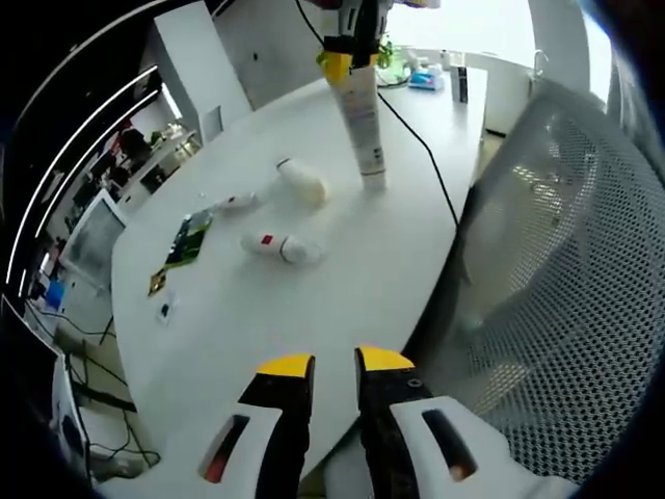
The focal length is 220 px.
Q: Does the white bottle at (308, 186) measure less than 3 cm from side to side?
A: Nope
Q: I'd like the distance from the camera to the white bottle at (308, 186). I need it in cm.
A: 33 cm
